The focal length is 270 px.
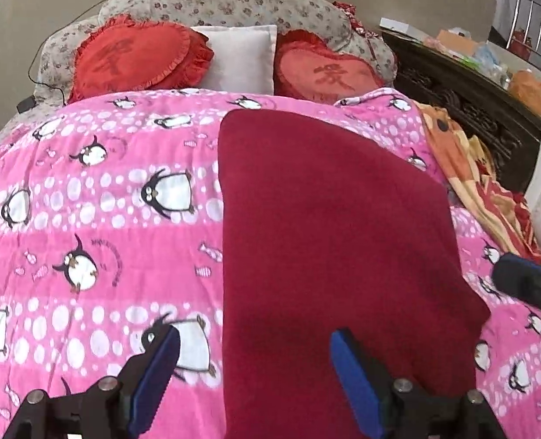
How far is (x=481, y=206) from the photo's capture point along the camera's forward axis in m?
0.374

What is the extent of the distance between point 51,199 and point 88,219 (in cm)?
6.0

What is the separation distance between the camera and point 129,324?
6.72 inches

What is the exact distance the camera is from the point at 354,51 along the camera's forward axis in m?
0.842

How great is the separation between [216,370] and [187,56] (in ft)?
2.154

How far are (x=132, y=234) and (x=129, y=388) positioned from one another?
7.06 inches

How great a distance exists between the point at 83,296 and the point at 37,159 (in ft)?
0.637

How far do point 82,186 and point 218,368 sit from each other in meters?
0.218

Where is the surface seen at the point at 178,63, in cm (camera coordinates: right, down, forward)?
(-20.8, -38.3, 53.8)

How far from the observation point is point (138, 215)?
0.743 ft

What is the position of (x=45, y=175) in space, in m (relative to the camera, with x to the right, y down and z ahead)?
(-0.245, -0.061, 0.218)

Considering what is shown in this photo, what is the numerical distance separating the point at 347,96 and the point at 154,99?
0.571 metres

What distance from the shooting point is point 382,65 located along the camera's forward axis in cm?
89.0

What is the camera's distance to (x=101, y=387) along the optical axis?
0.191 ft

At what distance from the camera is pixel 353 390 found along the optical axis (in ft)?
0.260

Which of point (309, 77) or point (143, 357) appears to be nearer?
point (143, 357)

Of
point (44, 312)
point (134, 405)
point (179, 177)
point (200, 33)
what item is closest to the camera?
point (134, 405)

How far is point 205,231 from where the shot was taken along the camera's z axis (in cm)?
23.1

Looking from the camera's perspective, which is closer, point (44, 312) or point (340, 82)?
point (44, 312)

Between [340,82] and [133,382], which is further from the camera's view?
[340,82]

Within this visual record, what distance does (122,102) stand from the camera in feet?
1.088

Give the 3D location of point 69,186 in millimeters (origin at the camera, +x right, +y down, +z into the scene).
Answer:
(-204, -43, 220)

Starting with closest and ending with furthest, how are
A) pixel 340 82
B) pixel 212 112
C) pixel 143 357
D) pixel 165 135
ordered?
pixel 143 357 → pixel 165 135 → pixel 212 112 → pixel 340 82
